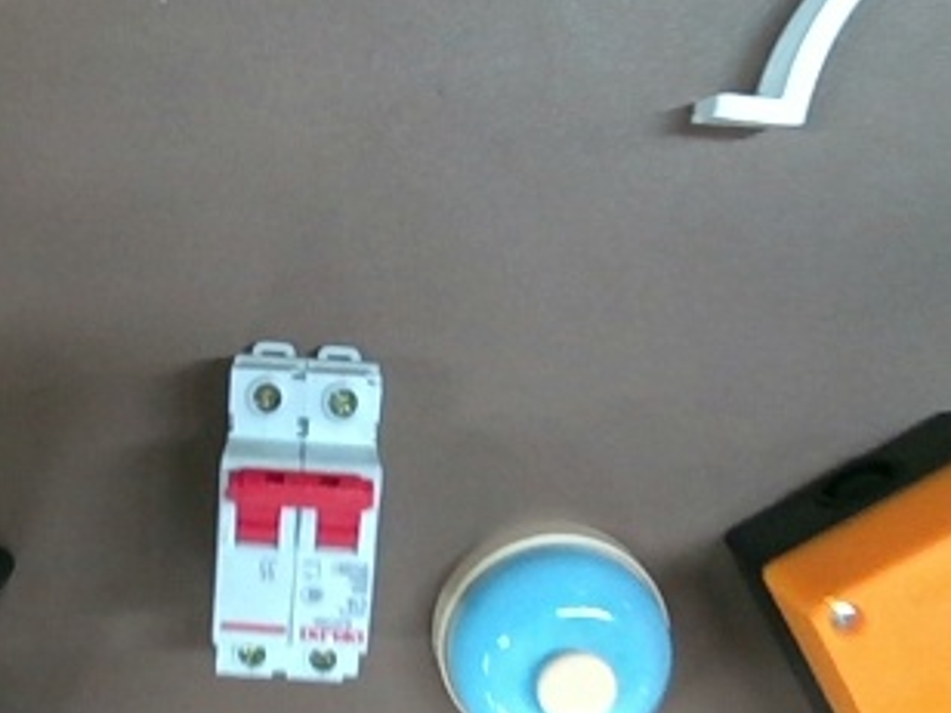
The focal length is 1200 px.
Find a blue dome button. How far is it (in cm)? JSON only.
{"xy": [551, 646], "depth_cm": 29.9}
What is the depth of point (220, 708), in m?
0.348
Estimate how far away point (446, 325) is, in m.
0.317
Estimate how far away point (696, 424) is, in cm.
32.4
